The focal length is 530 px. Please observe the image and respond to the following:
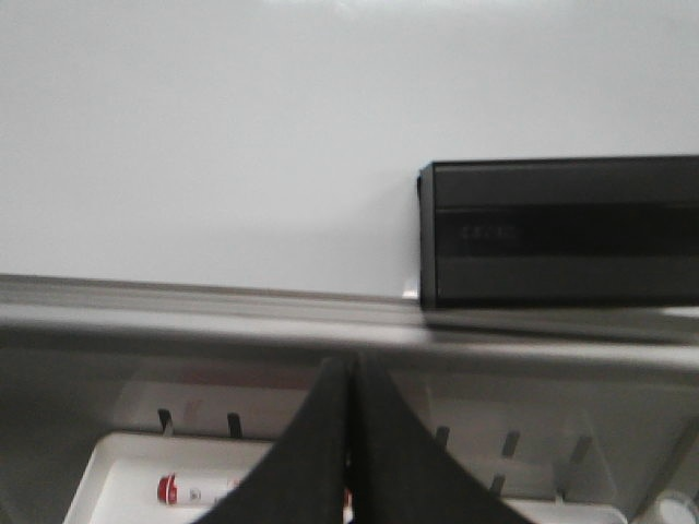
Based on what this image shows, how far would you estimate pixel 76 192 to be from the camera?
216 mm

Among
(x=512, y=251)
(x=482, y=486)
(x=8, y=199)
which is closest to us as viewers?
(x=482, y=486)

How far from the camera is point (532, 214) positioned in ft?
0.588

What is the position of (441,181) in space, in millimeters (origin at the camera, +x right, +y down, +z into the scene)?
(30, -23, 181)

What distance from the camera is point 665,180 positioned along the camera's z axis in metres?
0.181

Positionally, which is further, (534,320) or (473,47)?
(473,47)

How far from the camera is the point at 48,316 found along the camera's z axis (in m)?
0.204

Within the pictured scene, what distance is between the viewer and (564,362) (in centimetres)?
20.2

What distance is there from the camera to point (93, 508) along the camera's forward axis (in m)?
0.294

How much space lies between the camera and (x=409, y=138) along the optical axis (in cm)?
21.8

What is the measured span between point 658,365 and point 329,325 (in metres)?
0.123

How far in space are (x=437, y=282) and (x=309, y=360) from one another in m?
0.066

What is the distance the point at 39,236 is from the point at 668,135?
257mm

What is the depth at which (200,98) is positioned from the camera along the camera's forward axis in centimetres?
21.8

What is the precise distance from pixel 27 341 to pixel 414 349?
0.154m

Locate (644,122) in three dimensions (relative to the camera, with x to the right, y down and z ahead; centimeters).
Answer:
(11.8, -5.2, 21.9)

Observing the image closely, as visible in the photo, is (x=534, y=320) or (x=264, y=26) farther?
(x=264, y=26)

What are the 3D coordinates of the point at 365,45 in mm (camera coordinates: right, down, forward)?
(5, -84, 219)

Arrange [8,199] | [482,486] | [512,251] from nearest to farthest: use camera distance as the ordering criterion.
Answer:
[482,486] < [512,251] < [8,199]

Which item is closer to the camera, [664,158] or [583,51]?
[664,158]

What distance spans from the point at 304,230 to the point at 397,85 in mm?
70

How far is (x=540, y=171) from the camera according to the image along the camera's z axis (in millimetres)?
179

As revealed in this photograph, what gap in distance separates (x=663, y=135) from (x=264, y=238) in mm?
167
